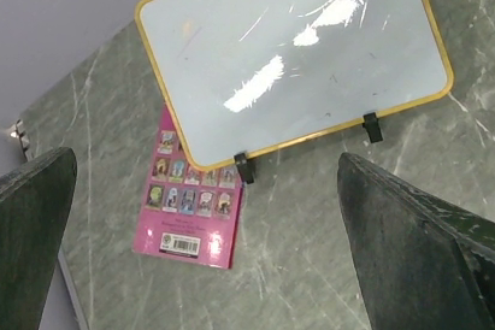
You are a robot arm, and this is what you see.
Query: what's the side-to-side gap from the fingers to the pink booklet
Use millimetres. Leave out the unit. Positive means right.
Result: -26
Query: Along the approach vector, what's the offset from the TCP to the pink booklet (millimetres)? Leave out the unit.
Result: 191
